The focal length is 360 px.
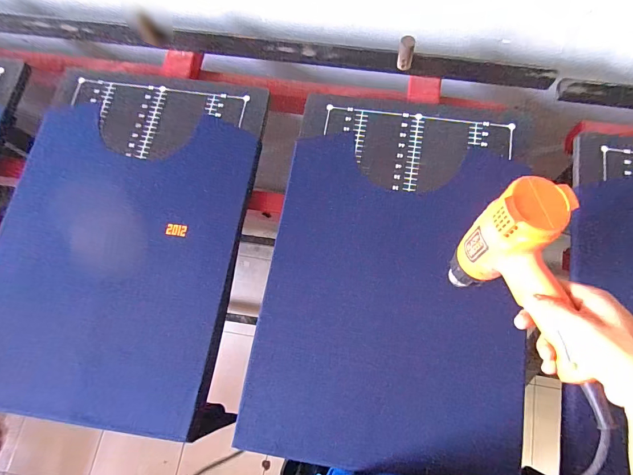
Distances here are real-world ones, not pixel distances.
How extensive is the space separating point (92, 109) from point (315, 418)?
680mm

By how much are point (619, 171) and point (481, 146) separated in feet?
0.776

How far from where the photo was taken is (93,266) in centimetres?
61.2

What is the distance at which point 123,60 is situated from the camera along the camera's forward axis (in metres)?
0.824

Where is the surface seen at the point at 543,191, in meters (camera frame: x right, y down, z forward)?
(0.209, -0.041, 0.313)

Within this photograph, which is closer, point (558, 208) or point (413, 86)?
point (558, 208)

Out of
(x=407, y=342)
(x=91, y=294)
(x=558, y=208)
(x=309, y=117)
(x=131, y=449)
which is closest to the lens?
(x=558, y=208)

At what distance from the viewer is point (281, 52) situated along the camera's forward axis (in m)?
0.698

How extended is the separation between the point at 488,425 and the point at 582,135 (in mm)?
501

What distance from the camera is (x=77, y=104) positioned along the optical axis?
0.739 m

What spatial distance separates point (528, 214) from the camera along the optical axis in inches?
12.04

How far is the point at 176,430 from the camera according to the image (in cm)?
52.6

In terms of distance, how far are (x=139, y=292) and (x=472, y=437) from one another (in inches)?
21.81

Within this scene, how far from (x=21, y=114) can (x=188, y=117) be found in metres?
0.351

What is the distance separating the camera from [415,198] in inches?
23.15

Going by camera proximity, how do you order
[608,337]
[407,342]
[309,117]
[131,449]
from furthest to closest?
[131,449]
[309,117]
[407,342]
[608,337]

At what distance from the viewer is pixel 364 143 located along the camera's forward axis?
24.97 inches

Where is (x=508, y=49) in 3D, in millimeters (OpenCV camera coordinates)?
(358, -346, 654)

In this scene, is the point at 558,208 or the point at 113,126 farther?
the point at 113,126

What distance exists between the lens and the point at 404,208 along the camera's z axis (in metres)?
0.586

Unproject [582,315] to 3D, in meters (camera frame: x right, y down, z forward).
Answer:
(0.222, 0.065, 0.276)

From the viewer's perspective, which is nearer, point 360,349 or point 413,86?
point 360,349

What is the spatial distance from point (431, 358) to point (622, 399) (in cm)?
27.1
